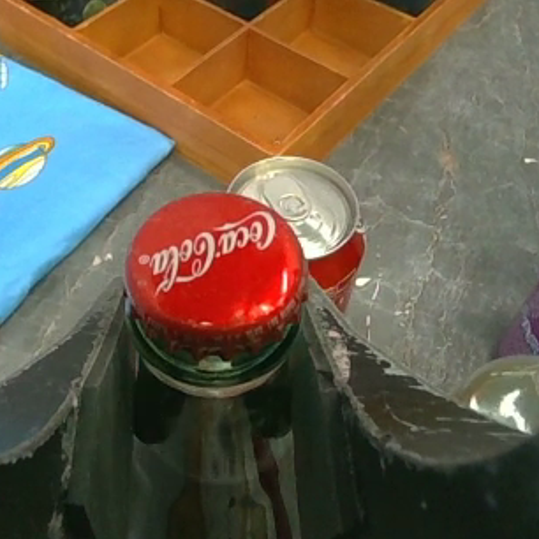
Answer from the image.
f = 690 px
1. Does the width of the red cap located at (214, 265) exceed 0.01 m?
yes
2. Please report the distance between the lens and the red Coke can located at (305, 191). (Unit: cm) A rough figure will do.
About 28 cm from the camera.
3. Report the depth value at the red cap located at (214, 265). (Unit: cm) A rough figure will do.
10 cm or so.
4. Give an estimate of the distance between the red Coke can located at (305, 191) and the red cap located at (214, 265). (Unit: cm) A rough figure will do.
Around 19 cm.
